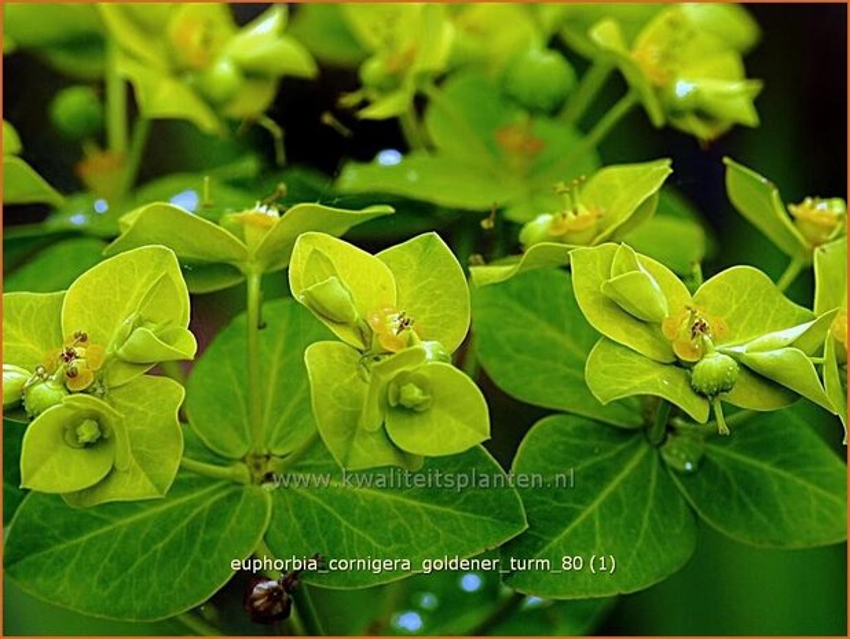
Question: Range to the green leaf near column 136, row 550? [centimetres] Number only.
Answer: 20.0

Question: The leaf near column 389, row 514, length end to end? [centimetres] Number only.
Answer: 2.5

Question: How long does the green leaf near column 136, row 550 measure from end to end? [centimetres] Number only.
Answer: 2.6

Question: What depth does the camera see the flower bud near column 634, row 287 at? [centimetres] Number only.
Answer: 18.8

